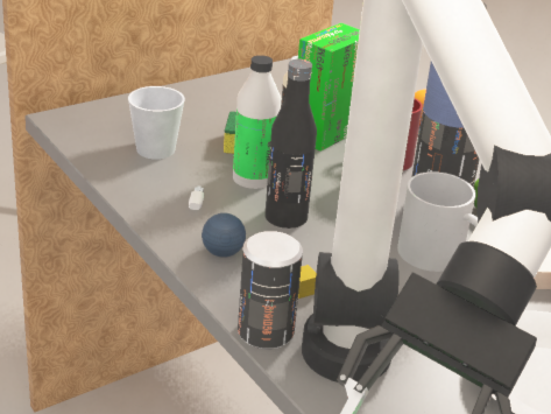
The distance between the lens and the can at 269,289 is 1.06 m.
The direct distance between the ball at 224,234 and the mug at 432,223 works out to 0.26 m.
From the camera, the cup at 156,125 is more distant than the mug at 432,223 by 0.19 m.
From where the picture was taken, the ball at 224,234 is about 1.22 m away.
